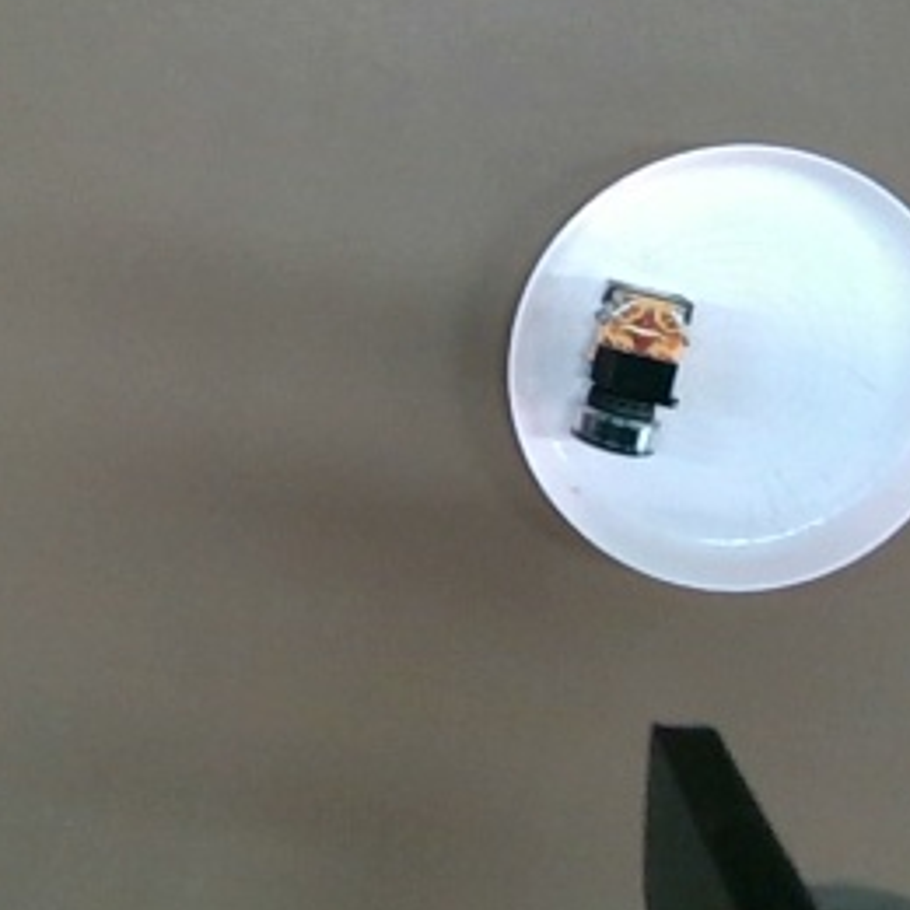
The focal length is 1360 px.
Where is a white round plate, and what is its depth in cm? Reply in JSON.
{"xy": [813, 432], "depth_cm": 56.2}
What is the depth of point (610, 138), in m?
0.556
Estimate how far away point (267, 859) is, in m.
0.615
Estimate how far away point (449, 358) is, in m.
0.575
